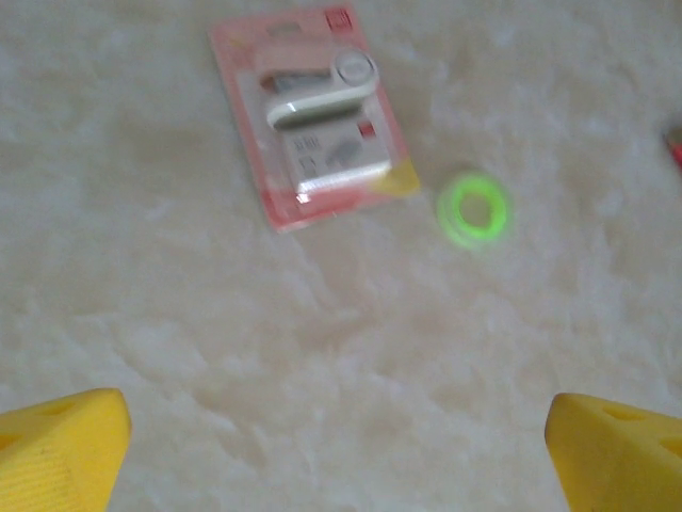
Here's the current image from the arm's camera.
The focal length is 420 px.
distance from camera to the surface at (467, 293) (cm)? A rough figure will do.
25 centimeters.
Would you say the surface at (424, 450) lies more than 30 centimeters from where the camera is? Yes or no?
No.
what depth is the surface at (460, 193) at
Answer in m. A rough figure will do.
0.26 meters.
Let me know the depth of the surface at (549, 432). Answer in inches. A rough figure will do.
4 inches.
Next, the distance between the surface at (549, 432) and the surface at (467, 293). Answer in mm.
161 millimeters.
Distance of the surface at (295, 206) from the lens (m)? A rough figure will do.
0.24 meters.
